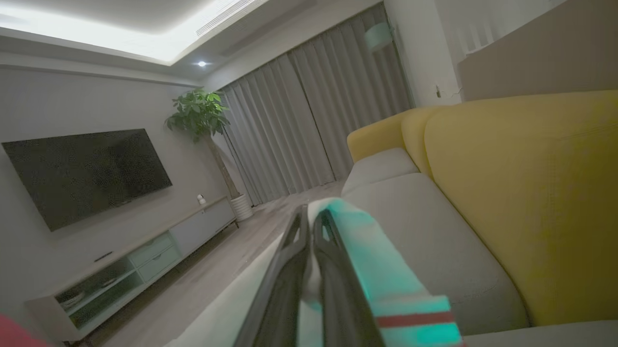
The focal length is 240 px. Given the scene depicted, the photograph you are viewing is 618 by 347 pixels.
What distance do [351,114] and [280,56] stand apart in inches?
55.37

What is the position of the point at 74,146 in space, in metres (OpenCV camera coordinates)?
(-2.158, -0.428, 2.096)

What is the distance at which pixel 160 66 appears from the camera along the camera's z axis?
129.90 inches

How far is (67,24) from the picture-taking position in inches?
82.93

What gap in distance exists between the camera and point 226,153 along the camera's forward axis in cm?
409.7

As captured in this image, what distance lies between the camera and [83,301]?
1.741m

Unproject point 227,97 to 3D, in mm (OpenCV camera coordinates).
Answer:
(-1393, -1623, 4020)

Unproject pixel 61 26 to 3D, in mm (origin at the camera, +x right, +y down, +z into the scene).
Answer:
(-2370, -1588, 2088)

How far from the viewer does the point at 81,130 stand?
89.14 inches

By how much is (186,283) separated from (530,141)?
2572 mm

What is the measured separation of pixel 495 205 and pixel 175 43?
394.0 cm

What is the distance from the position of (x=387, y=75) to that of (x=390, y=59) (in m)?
0.209

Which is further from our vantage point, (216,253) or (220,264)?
(216,253)

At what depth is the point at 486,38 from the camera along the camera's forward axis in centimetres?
135.5

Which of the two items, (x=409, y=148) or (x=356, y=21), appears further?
(x=356, y=21)

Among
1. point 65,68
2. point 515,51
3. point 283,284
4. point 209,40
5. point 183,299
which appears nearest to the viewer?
point 283,284

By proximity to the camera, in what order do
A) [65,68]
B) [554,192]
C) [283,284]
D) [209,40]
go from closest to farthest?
[283,284] → [554,192] → [65,68] → [209,40]

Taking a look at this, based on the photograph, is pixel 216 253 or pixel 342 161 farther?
pixel 342 161

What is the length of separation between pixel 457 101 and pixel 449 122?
0.890 metres

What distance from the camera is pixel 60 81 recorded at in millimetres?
2206

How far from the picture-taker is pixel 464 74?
1353mm

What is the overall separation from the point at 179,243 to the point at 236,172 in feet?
6.458

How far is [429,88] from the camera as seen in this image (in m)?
2.234
